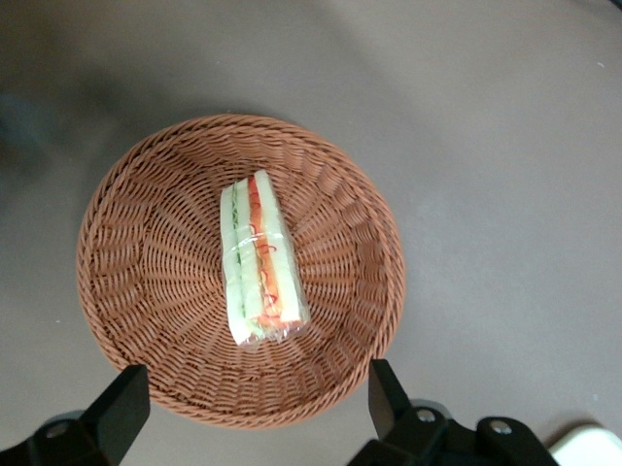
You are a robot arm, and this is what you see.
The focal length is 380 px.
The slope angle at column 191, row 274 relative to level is 3°.
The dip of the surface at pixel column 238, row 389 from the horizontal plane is 58°.
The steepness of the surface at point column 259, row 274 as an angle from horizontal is 47°.
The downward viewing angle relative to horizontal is 79°.
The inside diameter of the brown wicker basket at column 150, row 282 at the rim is 27.3 cm.
